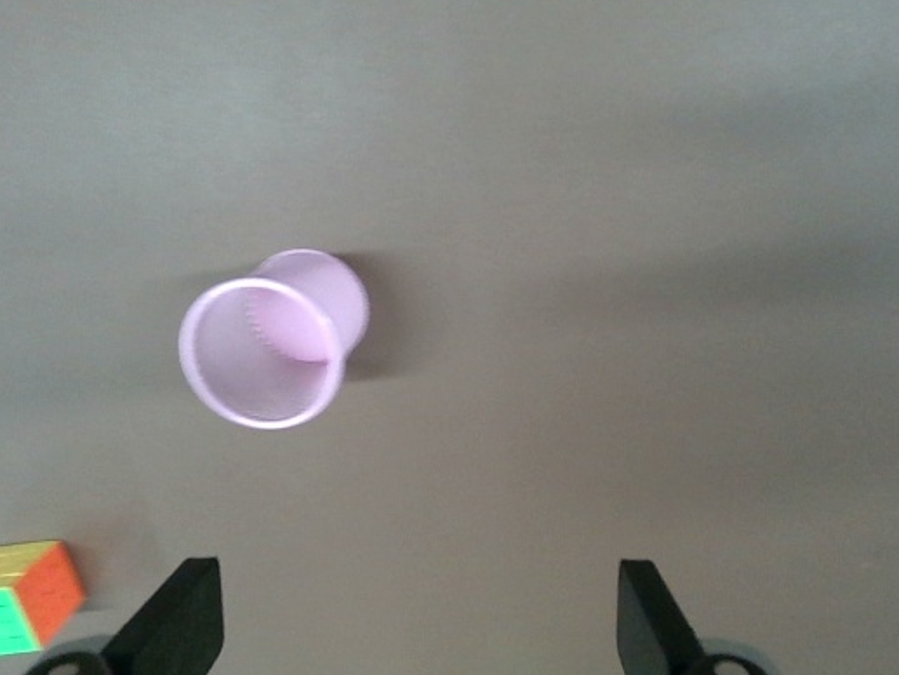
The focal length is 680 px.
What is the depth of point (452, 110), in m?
0.423
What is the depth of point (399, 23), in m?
0.408
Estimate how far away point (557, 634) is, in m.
0.550
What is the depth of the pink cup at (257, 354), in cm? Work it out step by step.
Actual size ≈ 12.6 cm
Endpoints: (194, 388), (366, 297)
Size in pixels = √((366 - 194)² + (388 - 297)²) = 195 px
Depth = focal length · actual size / size in pixels = 680 · 12.6 / 195 = 43.9 cm
